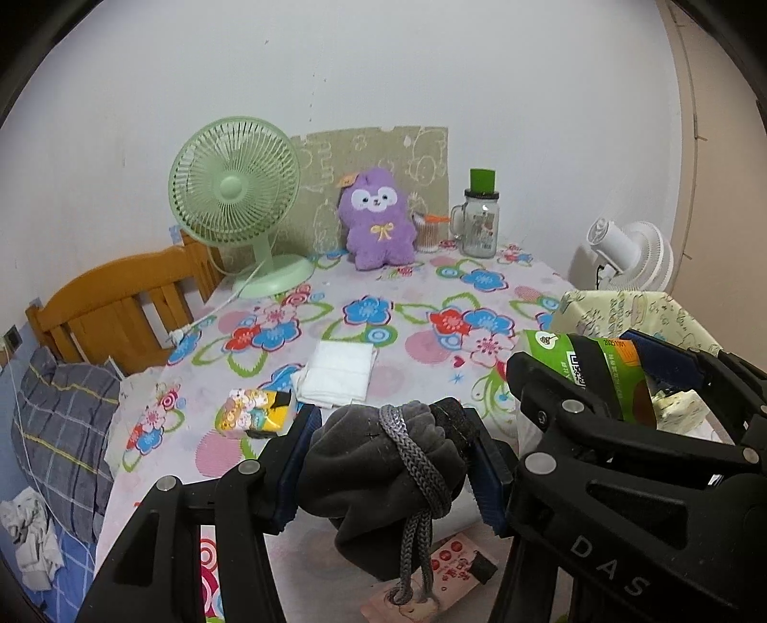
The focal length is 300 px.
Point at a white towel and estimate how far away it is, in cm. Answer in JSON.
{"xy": [336, 375], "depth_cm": 29.8}
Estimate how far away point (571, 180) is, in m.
0.65
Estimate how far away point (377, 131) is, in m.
0.53
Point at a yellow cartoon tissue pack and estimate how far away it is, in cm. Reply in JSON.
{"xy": [257, 414], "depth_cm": 25.5}
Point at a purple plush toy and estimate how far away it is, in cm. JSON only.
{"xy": [374, 213], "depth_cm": 53.4}
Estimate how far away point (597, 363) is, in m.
0.11
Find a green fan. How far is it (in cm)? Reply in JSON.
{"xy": [233, 184], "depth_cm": 34.8}
